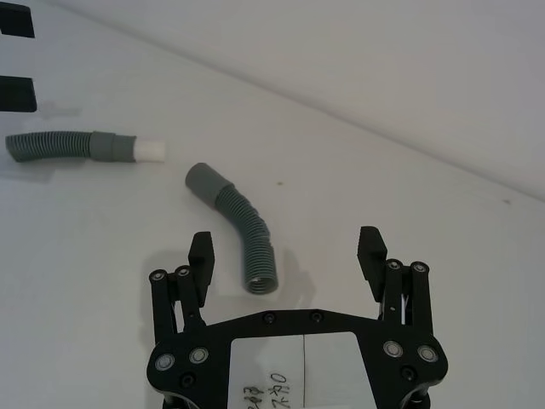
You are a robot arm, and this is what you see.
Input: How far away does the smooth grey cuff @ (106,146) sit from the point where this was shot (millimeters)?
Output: Depth: 289 millimeters.
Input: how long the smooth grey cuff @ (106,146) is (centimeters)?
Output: About 3.6 centimeters, I think.
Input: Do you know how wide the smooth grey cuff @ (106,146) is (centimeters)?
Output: Around 2.4 centimeters across.
